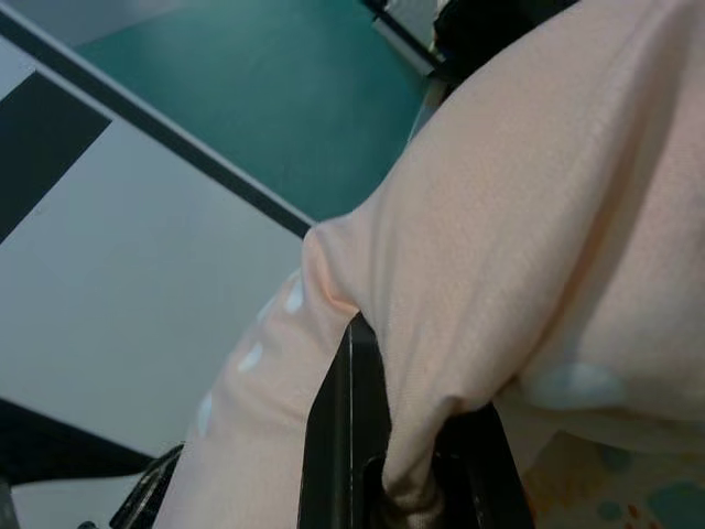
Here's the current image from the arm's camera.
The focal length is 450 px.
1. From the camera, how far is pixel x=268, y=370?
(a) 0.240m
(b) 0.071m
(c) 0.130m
(c)
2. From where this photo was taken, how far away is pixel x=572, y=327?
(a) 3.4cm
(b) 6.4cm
(b)
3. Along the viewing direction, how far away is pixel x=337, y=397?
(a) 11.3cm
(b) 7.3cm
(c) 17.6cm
(b)
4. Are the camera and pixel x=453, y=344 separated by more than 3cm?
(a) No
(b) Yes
(b)
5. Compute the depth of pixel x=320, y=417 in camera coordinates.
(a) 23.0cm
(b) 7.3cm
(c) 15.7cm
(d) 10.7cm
(b)
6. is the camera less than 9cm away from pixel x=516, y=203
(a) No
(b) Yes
(b)
